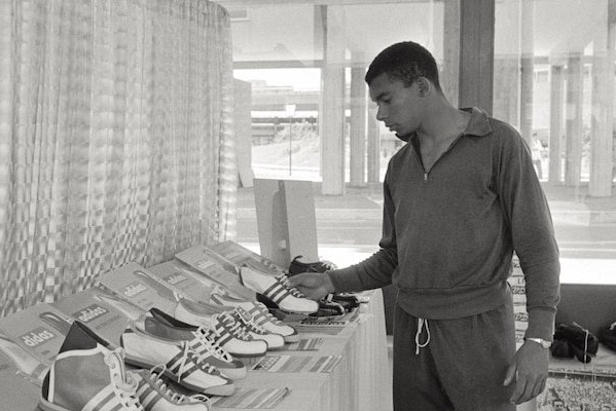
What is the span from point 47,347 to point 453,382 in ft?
3.24

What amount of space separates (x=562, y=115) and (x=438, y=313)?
1728 millimetres

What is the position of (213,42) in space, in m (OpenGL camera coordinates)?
(-0.34, 0.59, -3.37)

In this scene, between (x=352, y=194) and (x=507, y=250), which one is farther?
(x=352, y=194)

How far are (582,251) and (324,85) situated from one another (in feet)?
4.03

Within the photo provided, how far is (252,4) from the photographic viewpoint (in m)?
3.82

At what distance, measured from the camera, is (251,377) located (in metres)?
1.96

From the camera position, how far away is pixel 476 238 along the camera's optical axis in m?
2.21

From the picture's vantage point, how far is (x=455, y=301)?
2.22 m

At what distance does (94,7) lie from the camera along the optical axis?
2.41m

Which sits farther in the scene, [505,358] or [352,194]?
[352,194]

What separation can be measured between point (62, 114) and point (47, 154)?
0.39 feet

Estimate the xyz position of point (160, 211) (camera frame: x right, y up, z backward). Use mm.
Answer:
(-468, -18, -2950)

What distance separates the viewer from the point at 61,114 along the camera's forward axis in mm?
2264

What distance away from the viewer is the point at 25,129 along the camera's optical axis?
81.8 inches

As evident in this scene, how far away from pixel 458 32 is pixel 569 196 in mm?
789

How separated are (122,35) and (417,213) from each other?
0.97 meters

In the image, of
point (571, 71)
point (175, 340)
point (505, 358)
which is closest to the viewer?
point (175, 340)

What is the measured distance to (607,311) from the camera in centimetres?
366

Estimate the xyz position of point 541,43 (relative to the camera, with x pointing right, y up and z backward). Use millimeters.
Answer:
(906, 629, -3662)

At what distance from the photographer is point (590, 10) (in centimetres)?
365

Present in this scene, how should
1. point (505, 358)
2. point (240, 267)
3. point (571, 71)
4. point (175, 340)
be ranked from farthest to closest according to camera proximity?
point (571, 71), point (240, 267), point (505, 358), point (175, 340)
